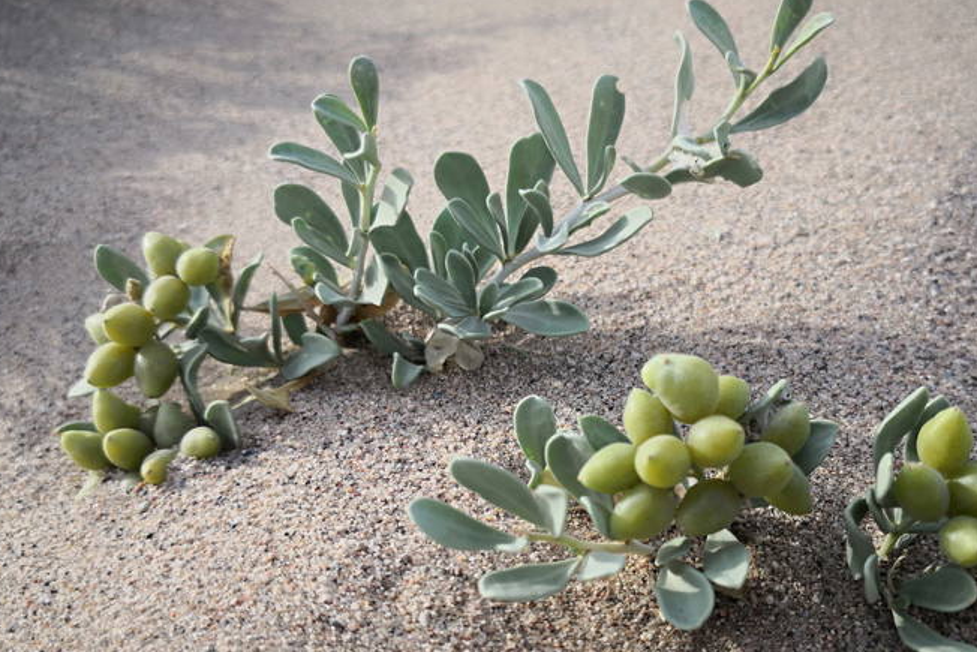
How much depth separates the plant cluster at [640, 486] from the small plant sprout at [513, 218] (inches)? 2.4 inches
What's the depth to the fleshy leaf at [603, 131] (inches)? 11.5 inches
In this picture, how far from the camera is the fruit cluster at [149, 370] (inches)? 11.9 inches
Of the spot at [901, 198] and the green fruit at [682, 384], which sits deeper in the scene? the spot at [901, 198]
i need the depth for the spot at [679, 315]
In inches, please. 13.1 inches
